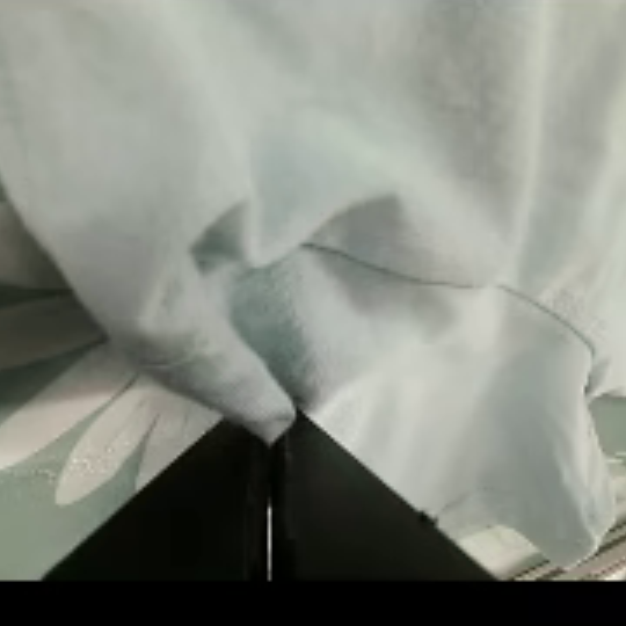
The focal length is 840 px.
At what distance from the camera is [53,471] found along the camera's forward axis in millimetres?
161

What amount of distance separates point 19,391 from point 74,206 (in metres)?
0.038

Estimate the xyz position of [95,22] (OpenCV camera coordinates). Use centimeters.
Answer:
(-2.9, -3.9, 11.0)

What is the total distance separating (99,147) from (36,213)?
14 millimetres

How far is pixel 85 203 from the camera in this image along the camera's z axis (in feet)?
0.413

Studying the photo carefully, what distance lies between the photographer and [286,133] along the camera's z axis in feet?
0.465

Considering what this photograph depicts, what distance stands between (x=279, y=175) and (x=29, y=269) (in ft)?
0.146

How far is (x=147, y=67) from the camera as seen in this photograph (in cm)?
11.7

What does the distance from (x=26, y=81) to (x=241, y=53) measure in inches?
1.38

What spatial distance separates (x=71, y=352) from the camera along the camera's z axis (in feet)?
0.473

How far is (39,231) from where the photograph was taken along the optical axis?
0.414 ft

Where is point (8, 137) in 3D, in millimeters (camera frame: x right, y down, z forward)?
(-42, -24, 114)

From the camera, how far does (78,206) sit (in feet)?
0.412

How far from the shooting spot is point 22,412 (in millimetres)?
147

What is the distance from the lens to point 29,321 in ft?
0.444

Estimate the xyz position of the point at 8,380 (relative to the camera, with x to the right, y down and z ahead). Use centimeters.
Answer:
(-5.2, 1.2, 14.1)

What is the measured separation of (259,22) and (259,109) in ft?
0.047
